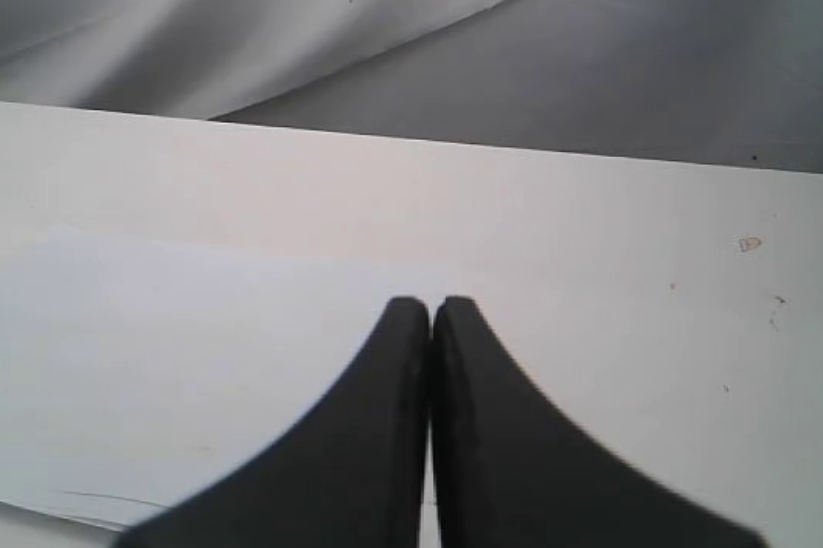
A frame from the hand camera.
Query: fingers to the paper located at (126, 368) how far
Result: Something like 14.4 in.
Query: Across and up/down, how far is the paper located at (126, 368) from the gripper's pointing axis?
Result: The gripper should go 6.5 in to the left and 7.1 in down.
